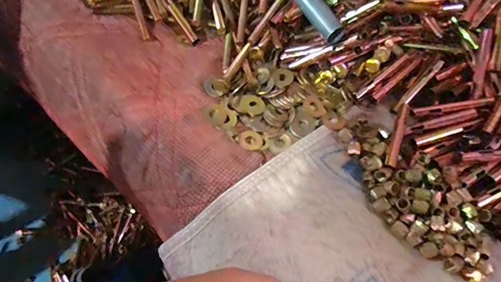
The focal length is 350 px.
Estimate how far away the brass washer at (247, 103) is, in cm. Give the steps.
Edges: (236, 106), (265, 106)
Actual size ≈ 3.1 cm
Size in pixels = 265 - 236 = 29 px
Depth = focal length · actual size / size in pixels = 350 · 3.1 / 29 = 37.4 cm
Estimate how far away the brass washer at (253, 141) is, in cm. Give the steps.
Edges: (237, 140), (263, 140)
Actual size ≈ 2.6 cm
Size in pixels = 263 - 237 = 26 px
Depth = focal length · actual size / size in pixels = 350 · 2.6 / 26 = 35.0 cm
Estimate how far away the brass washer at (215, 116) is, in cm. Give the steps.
Edges: (204, 115), (227, 115)
Actual size ≈ 2.3 cm
Size in pixels = 227 - 204 = 23 px
Depth = focal length · actual size / size in pixels = 350 · 2.3 / 23 = 35.0 cm
